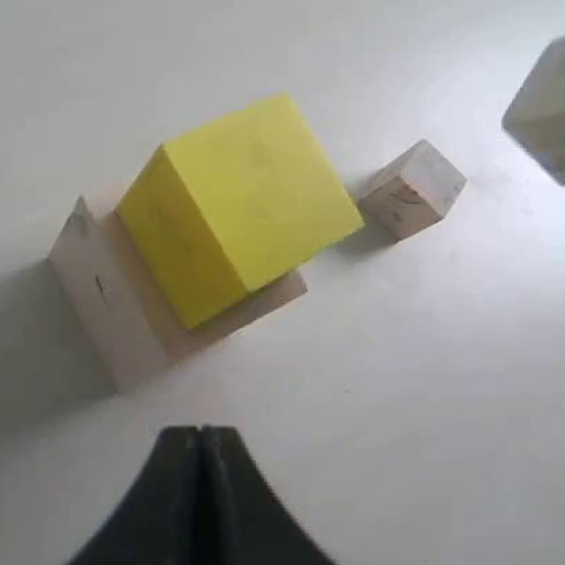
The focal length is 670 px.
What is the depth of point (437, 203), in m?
0.409
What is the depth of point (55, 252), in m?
0.335
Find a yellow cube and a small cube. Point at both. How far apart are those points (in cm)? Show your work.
Yellow cube: pixel (238, 199), depth ≈ 23.6 cm
Small cube: pixel (412, 194), depth ≈ 40.9 cm
Gap in the image plane ≈ 11.9 cm
Depth gap = 40.9 − 23.6 = 17.3 cm
Distance = √(gap in the image plane² + depth gap²) = √(11.9² + 17.3²) = 21.0 cm
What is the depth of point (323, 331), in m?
0.400
